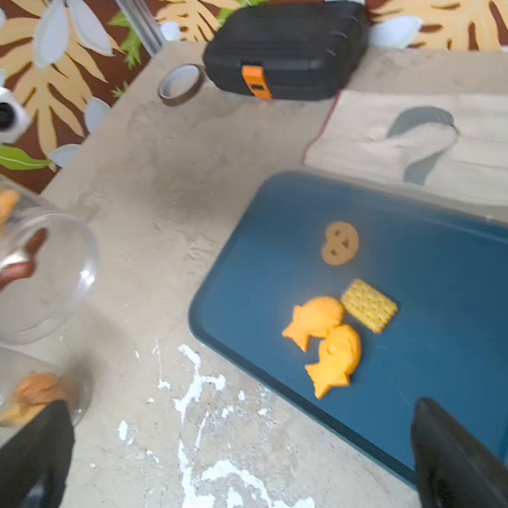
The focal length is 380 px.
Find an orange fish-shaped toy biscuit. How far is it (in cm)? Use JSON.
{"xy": [317, 315], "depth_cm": 36.8}
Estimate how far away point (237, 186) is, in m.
0.53
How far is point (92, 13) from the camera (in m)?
0.78
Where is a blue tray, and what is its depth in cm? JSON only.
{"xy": [469, 275], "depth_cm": 34.7}
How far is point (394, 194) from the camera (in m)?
0.42
